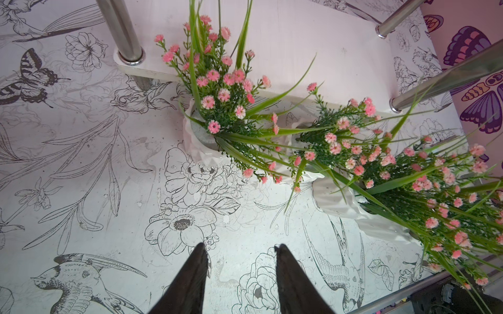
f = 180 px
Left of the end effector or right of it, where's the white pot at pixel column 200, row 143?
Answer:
left
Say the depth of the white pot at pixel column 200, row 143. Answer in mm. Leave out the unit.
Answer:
207
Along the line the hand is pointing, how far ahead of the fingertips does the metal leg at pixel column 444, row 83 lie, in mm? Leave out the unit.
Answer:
227
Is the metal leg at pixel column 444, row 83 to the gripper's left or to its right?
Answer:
right
